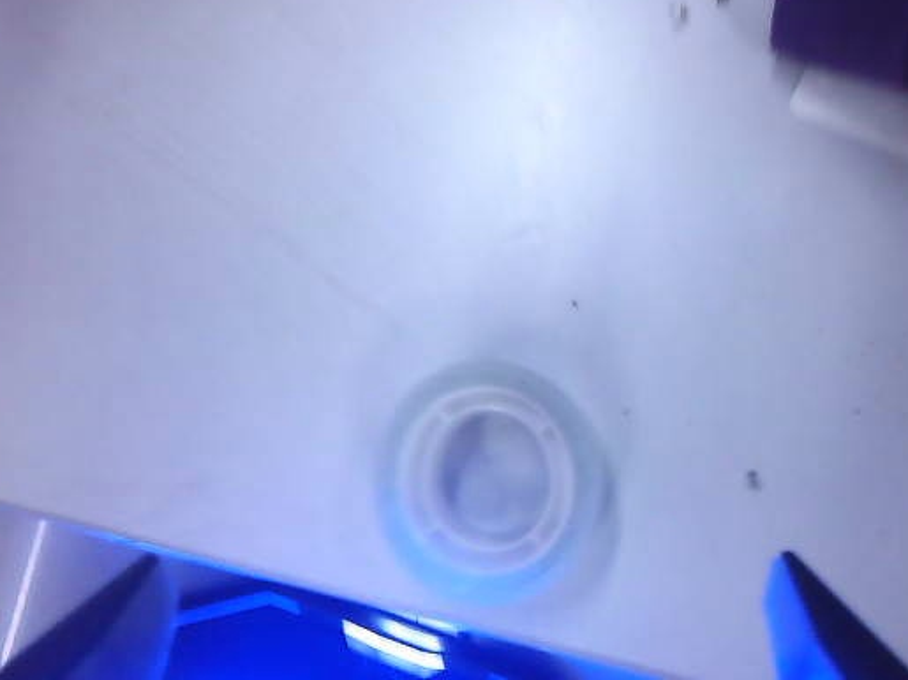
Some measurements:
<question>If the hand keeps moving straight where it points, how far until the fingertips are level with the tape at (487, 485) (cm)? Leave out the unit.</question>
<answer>6.1</answer>
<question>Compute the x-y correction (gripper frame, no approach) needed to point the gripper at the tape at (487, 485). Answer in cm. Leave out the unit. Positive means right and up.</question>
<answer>[-0.5, -5.3]</answer>
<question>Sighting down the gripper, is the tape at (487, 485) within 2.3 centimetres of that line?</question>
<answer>no</answer>
